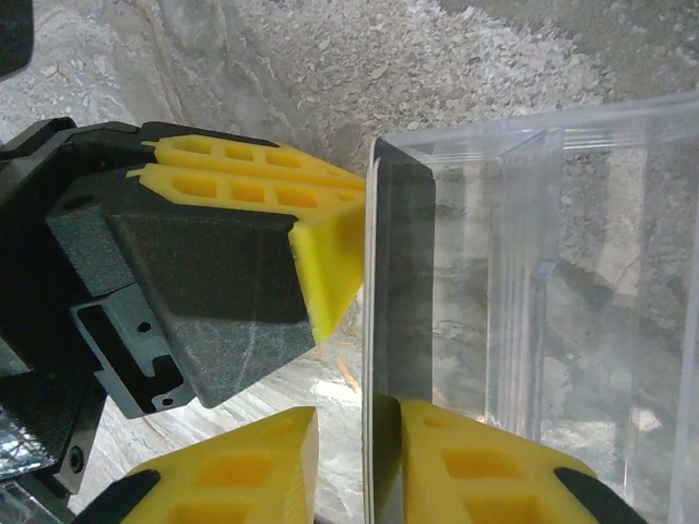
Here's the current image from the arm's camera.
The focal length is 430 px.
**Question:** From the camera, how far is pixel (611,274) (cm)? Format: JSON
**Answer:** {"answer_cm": 11.0}

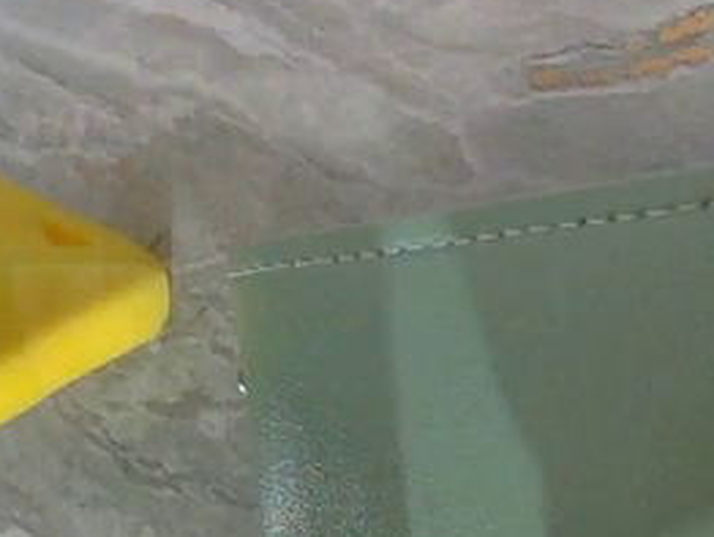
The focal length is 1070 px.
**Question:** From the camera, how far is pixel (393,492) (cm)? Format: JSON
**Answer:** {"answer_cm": 11.8}

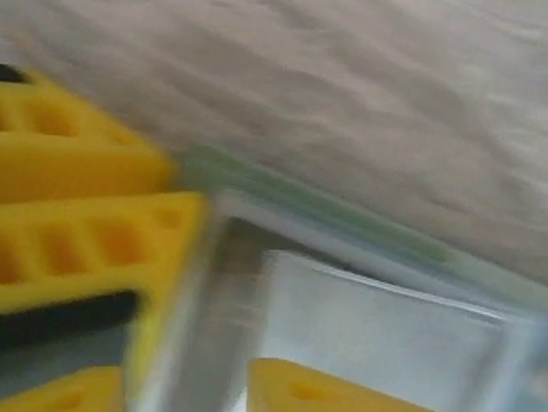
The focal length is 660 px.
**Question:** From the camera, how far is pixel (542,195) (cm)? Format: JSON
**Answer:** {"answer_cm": 12.6}

